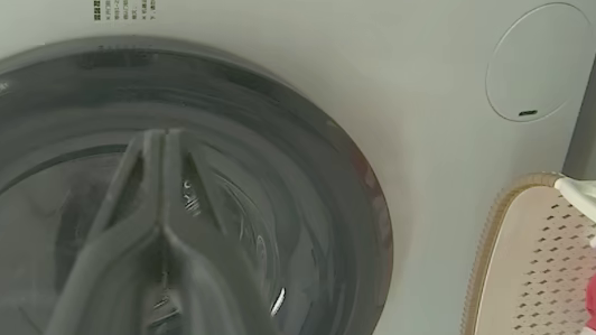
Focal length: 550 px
In camera coordinates, pixel (295, 39) has a depth of 18 in.
The segment joining pixel (449, 99) and pixel (361, 205) has a length of 5 in.
Pixel (381, 198) appears at a camera distance of 21 in.
Pixel (549, 166) is more remote from the camera than pixel (6, 244) by 5 in.
Pixel (449, 99) has a depth from the camera of 21 in.
From where the picture was taken, pixel (361, 205) is about 20 in away.
Going straight from pixel (6, 244) to pixel (549, 166) covers 21 in.
